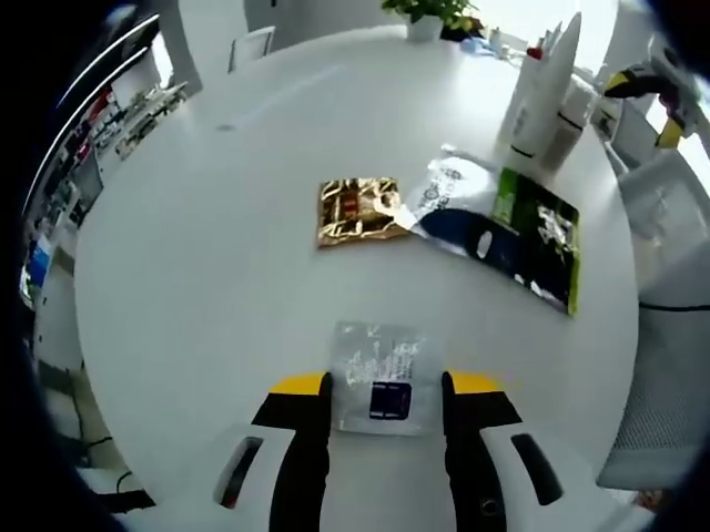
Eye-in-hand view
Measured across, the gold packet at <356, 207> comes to 2.4 inches.
